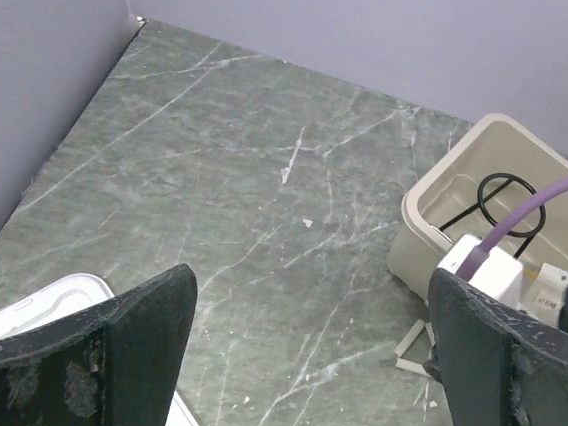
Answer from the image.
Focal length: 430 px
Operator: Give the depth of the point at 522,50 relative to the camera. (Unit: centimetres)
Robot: about 56.4 centimetres
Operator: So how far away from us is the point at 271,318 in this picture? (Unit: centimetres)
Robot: about 48.9 centimetres
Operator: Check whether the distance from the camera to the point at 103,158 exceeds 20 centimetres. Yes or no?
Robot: yes
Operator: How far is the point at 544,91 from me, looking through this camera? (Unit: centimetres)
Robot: about 60.2 centimetres
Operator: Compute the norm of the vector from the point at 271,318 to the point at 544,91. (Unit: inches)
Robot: about 20.1 inches
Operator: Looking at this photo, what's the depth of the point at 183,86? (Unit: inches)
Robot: about 25.2 inches
